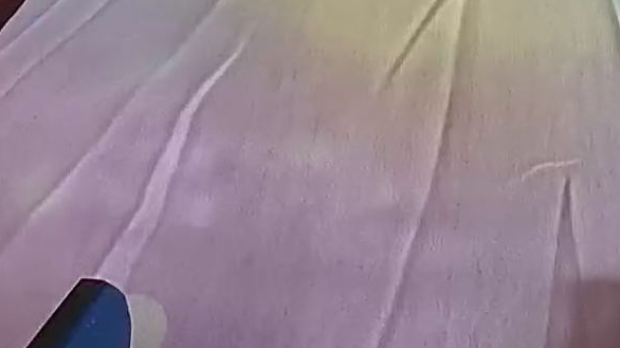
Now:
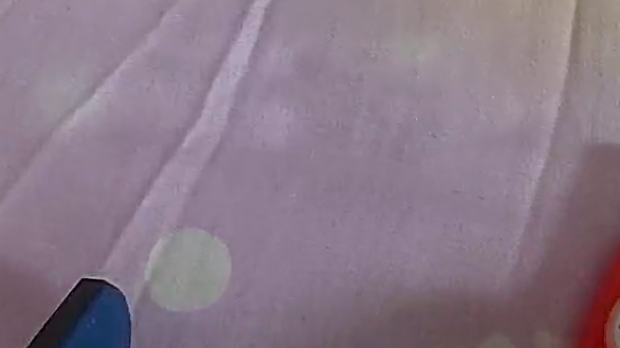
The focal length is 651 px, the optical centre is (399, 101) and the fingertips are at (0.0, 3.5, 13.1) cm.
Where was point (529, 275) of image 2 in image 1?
[401, 326]
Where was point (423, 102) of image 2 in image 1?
[316, 190]
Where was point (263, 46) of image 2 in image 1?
[190, 147]
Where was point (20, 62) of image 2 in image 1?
out of view
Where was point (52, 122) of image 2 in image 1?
[25, 209]
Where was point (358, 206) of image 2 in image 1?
[263, 273]
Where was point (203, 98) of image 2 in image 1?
[144, 190]
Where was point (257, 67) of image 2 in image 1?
[185, 165]
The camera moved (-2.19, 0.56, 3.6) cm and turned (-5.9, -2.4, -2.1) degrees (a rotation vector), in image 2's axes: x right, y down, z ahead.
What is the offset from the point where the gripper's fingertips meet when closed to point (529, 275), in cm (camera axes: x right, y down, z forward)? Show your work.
In image 1: (401, 326)
Lens distortion: small
Without the rotation = (401, 326) rotated by (5.9, 2.4, 2.1) degrees = (421, 254)
Shift in x = 421 - 529 = -108 px
Pixels from centre = 421 - 399 = 22 px
Depth = (focal length * move right - pixels from centre * move ahead) / shift = (651 * (-2.19) - 22 * 3.6) / (-108) = (-1425.69 - 79.2) / (-108) = -1504.89 / (-108) = 13.9 cm
Right of the camera ~ 2.9 cm
Down from the camera ~ 3.9 cm
Offset = (right, down, depth) - fingertips = (2.9, 3.9, 13.9) - (0.0, 3.5, 13.1) = (2.9, 0.4, 0.8) cm
Would the fingertips close on that exact spot? maybe
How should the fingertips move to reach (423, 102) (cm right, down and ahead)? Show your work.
In image 1: (316, 190)
Lens distortion: small
Without the rotation = (316, 190) rotated by (5.9, 2.4, 2.1) degrees = (342, 120)
Shift in x = 342 - 423 = -81 px
Pixels from centre = 342 - 399 = -57 px
Depth = (focal length * move right - pixels from centre * move ahead) / shift = (651 * (-2.19) - (-57) * 3.6) / (-81) = (-1425.69 - (-205.2)) / (-81) = -1220.49 / (-81) = 15.1 cm
Right of the camera = (x - centre x) * depth / focal length = (423 - 399) * 15.1 / 651 = 0.6 cm
Down from the camera = (y - centre y) * depth / focal length = (102 - 101) * 15.1 / 651 = 0.0 cm
Offset = (right, down, depth) - fingertips = (0.6, 0.0, 15.1) - (0.0, 3.5, 13.1) = (0.6, -3.5, 2.0) cm
Would the fingertips close on that exact spot? no
